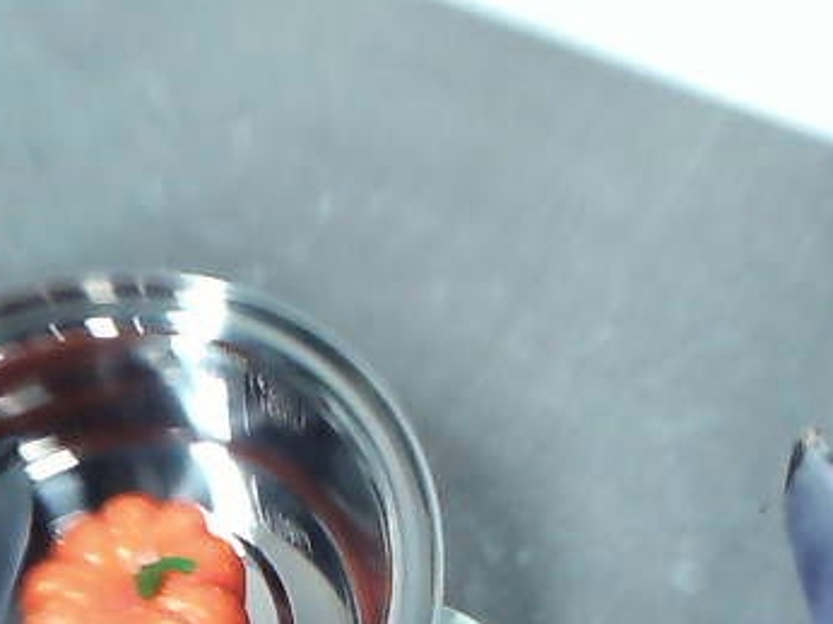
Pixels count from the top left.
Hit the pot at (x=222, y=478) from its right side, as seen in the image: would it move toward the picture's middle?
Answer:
No
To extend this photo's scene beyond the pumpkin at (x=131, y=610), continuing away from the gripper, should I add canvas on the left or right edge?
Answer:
Left
